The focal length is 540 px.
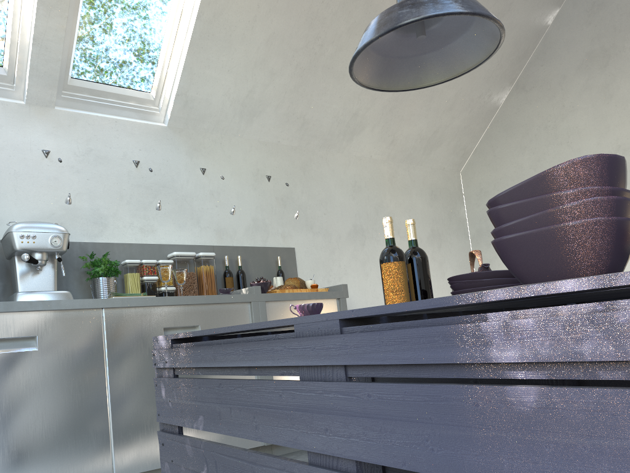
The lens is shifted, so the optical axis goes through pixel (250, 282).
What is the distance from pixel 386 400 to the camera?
0.83 metres

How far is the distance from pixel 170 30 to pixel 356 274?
2467 millimetres

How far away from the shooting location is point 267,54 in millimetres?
3930

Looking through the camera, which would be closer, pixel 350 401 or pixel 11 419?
pixel 350 401

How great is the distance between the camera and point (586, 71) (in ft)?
15.6

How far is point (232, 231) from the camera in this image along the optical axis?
412cm

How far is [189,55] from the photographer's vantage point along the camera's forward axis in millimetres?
3677

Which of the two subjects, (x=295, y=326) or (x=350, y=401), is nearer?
(x=350, y=401)

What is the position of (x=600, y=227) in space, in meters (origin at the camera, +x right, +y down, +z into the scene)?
(0.55, -0.09, 0.84)

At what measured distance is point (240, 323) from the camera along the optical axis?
340 cm

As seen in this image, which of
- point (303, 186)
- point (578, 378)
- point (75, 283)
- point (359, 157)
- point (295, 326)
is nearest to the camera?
point (578, 378)

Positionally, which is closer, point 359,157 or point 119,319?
point 119,319

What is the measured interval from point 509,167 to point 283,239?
8.70 ft

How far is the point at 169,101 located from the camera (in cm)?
390

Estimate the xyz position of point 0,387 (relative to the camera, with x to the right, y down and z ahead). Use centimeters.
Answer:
(-121, 51, 261)

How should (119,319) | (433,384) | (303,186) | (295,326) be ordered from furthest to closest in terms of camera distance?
(303,186), (119,319), (295,326), (433,384)

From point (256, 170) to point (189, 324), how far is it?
166cm

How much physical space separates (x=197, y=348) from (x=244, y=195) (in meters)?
3.01

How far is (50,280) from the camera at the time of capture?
10.2ft

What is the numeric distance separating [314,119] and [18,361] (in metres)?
3.06

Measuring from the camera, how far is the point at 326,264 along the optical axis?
4.59 meters

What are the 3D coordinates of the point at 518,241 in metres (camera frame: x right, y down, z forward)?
(0.46, -0.07, 0.92)

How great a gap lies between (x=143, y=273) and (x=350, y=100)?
2.38 meters
